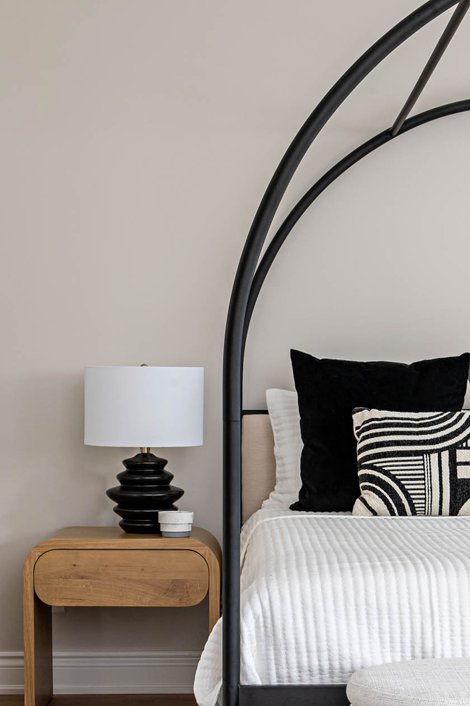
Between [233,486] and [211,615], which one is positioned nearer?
[233,486]

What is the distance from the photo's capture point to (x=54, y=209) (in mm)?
3861

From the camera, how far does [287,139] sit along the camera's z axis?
154 inches

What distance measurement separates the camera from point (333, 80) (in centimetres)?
394

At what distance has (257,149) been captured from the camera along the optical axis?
12.8 ft

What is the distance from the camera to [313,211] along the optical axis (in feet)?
12.8

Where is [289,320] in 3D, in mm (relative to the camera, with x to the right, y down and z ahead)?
(199, -116, 3877)

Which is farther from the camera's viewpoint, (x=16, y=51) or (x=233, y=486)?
(x=16, y=51)

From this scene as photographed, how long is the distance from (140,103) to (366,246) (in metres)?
0.98

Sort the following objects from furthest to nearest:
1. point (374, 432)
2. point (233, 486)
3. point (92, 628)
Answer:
point (92, 628) → point (374, 432) → point (233, 486)

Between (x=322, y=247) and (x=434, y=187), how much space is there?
0.46 meters

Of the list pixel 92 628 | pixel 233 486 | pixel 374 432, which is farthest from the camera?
pixel 92 628

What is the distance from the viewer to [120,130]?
3.90 m

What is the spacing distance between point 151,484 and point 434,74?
182 cm

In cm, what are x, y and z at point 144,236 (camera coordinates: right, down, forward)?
(-33, -42, 387)

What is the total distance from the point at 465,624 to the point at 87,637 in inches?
79.3

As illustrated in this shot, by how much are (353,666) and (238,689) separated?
0.77 feet

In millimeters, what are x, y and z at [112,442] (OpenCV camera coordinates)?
(-406, 298, 3406)

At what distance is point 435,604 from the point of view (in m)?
2.04

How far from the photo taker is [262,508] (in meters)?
3.42

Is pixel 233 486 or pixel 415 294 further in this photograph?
pixel 415 294

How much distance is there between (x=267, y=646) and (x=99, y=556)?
134 centimetres

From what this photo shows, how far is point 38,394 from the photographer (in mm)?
3815
